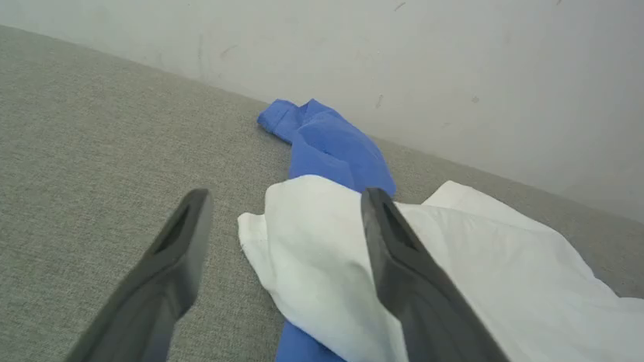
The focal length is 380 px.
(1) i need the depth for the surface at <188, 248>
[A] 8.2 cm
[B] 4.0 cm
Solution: [A]
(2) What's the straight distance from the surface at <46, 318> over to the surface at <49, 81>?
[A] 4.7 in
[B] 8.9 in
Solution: [B]
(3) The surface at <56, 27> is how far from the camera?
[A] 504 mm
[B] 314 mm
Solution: [A]
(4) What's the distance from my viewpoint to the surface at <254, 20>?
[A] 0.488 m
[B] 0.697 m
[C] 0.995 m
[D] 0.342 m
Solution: [A]
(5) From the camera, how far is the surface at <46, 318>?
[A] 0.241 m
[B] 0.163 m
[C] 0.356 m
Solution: [B]
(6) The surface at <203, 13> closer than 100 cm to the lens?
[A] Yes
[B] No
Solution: [A]
